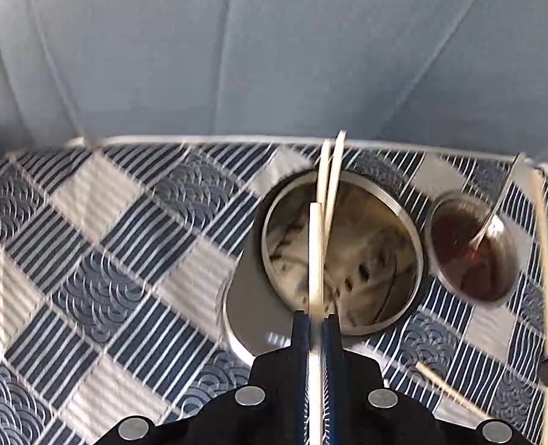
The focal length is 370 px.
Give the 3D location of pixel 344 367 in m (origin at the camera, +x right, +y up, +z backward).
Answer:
(0.017, -0.036, -0.087)

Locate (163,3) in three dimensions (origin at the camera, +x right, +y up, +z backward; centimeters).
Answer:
(-8.6, 16.2, -23.5)

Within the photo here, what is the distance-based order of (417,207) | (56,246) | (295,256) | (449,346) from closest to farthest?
(295,256) → (56,246) → (449,346) → (417,207)

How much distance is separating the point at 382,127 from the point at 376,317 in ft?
0.942

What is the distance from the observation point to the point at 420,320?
14.44 inches

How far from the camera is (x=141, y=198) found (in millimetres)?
356

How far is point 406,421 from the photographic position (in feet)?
0.218

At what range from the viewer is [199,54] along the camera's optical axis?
0.289m

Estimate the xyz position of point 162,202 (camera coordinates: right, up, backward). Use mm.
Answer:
(-111, 20, -361)

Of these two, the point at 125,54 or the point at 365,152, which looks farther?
the point at 365,152

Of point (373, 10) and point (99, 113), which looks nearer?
point (373, 10)

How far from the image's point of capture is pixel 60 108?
310 mm

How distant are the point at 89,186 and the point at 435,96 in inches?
15.07

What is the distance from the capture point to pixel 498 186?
1.611 ft

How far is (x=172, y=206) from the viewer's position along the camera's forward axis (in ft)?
1.185

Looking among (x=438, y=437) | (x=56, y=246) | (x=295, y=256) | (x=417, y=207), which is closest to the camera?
(x=438, y=437)

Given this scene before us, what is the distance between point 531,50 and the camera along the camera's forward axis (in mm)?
297

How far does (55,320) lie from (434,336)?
37.6cm

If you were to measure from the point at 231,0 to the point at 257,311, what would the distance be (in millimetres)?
222

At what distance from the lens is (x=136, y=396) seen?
0.276 meters

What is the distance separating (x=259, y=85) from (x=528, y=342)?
0.449 m

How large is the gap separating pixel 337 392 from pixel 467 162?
509 mm

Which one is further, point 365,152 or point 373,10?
point 365,152
